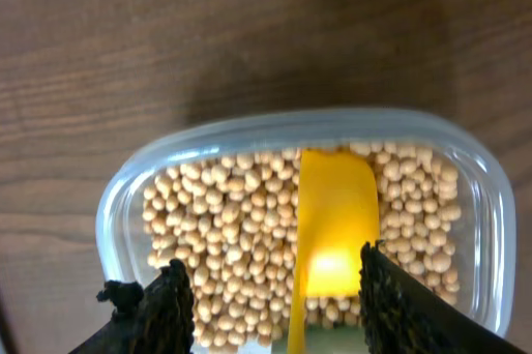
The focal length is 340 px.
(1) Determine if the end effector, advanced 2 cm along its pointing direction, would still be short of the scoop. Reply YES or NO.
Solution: YES.
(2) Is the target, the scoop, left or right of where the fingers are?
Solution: Easy: right.
